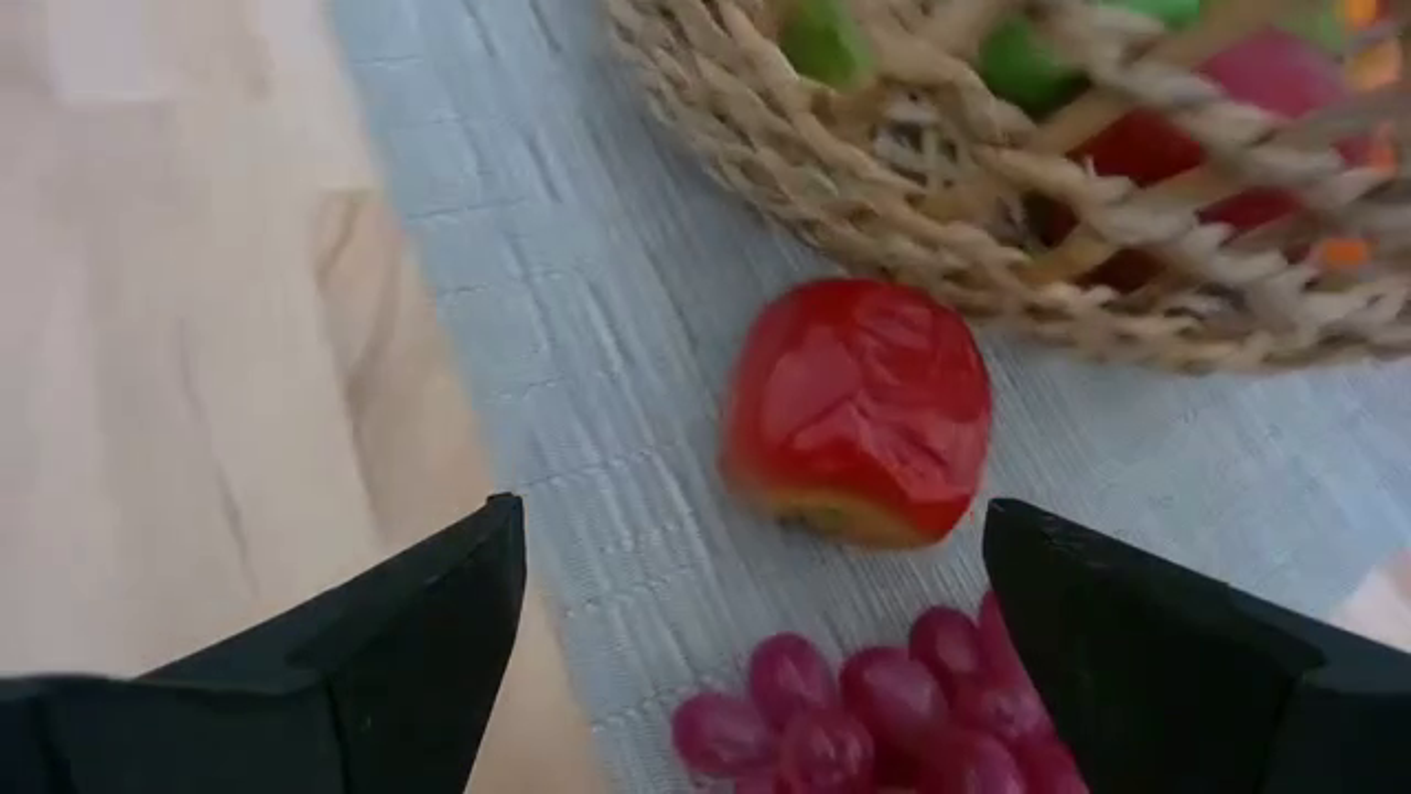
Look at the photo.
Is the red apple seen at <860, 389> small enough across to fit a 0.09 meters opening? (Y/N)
Y

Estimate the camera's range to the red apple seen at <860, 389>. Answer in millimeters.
About 145 millimeters.

